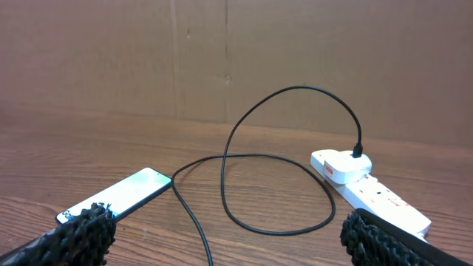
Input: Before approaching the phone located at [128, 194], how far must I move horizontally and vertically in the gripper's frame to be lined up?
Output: 16.8cm left; 17.6cm down.
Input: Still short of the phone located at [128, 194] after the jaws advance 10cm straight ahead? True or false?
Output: True.
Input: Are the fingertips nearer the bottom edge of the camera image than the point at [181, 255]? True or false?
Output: False.
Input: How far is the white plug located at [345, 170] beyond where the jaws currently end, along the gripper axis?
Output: 23.8cm.
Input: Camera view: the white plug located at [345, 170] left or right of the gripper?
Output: Right.
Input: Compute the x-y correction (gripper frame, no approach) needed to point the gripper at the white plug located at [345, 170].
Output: 16.9cm right; 13.4cm down.
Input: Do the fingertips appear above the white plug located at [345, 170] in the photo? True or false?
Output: False.
